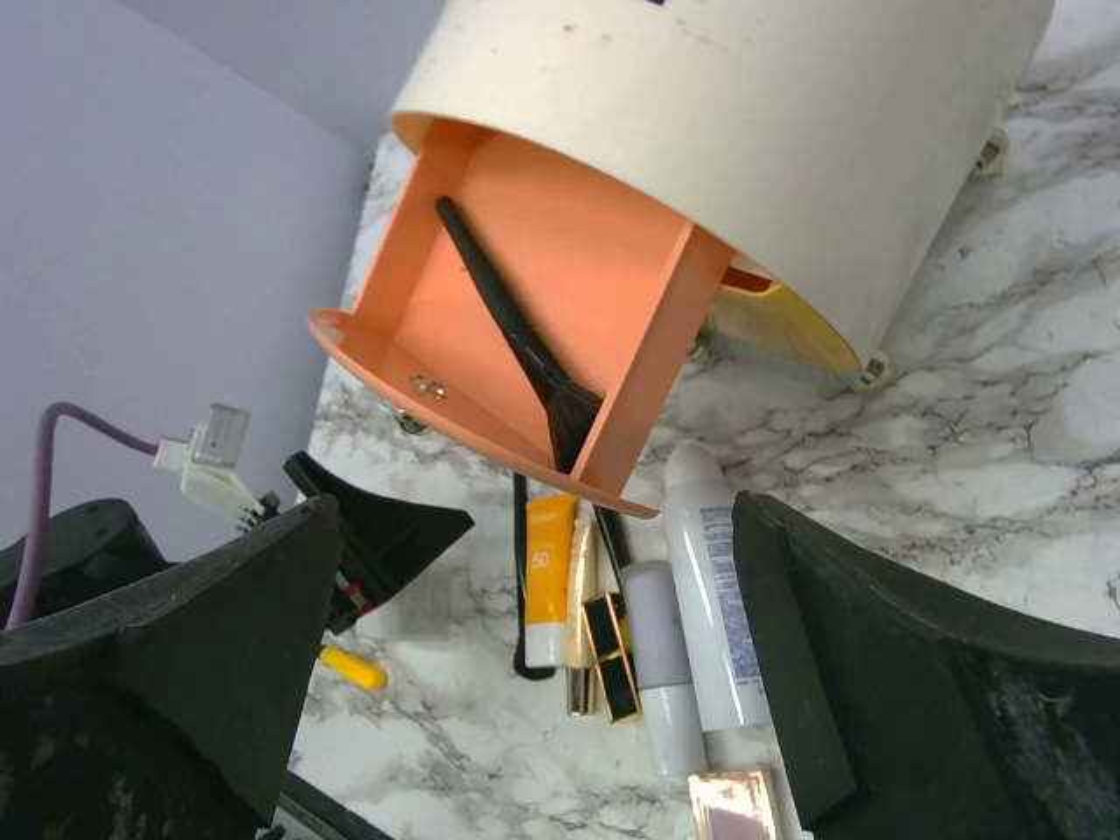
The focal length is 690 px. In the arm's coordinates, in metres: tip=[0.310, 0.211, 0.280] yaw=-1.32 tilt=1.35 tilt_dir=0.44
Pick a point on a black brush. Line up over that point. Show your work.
Black brush: at (569, 403)
Going straight down, the gripper lands at: (909, 627)
Offset right in the image ≈ -0.049 m
Offset up in the image ≈ 0.067 m
Image right, in the arm's axes = (cos(yaw), sin(yaw)) = (cos(-1.32), sin(-1.32)) = (0.248, -0.969)
Image up, in the arm's axes = (-sin(yaw), cos(yaw)) = (0.969, 0.248)
Move = offset right × image right + offset up × image up = -0.049 × (0.248, -0.969) + 0.067 × (0.969, 0.248) = (0.053, 0.064) m
Goal = tip + move = (0.310, 0.211) + (0.053, 0.064) = (0.363, 0.275) m
Distance to move = √(0.053² + 0.064²) = 0.083 m
Lined up before the move (within 0.02 m)? 0.083 ≥ 0.02, so no
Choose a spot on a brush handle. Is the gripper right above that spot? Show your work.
Brush handle: at (483, 272)
Going straight down, the gripper lands at: (909, 627)
Offset right in the image ≈ -0.096 m
Offset up in the image ≈ 0.146 m
Image right, in the arm's axes = (cos(yaw), sin(yaw)) = (cos(-1.32), sin(-1.32)) = (0.248, -0.969)
Image up, in the arm's axes = (-sin(yaw), cos(yaw)) = (0.969, 0.248)
Move = offset right × image right + offset up × image up = -0.096 × (0.248, -0.969) + 0.146 × (0.969, 0.248) = (0.118, 0.129) m
Goal = tip + move = (0.310, 0.211) + (0.118, 0.129) = (0.428, 0.340) m
Distance to move = √(0.118² + 0.129²) = 0.175 m
Lined up (within 0.02 m)? 0.175 ≥ 0.02, so no
